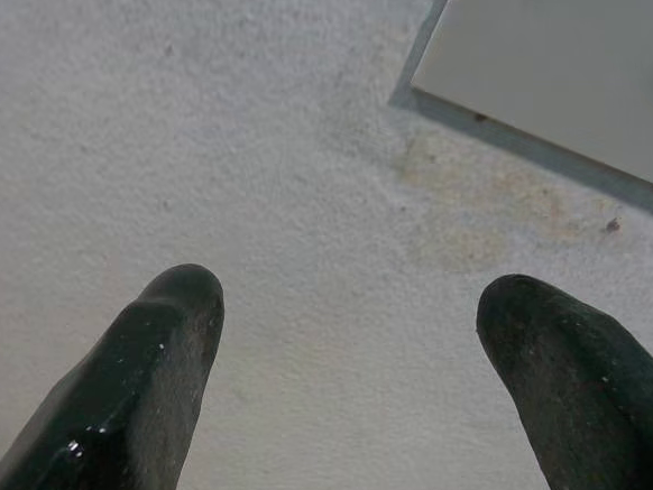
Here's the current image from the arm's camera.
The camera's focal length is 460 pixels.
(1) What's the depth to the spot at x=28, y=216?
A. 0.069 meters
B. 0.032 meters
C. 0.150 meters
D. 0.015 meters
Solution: C. 0.150 meters
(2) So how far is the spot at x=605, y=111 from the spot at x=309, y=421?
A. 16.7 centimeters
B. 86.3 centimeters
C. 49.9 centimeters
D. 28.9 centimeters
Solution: A. 16.7 centimeters
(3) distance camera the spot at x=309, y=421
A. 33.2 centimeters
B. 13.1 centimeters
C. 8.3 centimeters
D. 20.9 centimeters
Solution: D. 20.9 centimeters
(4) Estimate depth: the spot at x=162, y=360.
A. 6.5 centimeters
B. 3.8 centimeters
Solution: A. 6.5 centimeters
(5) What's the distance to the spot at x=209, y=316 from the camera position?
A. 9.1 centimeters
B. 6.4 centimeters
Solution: A. 9.1 centimeters
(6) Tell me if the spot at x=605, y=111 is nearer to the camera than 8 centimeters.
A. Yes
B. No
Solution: B. No
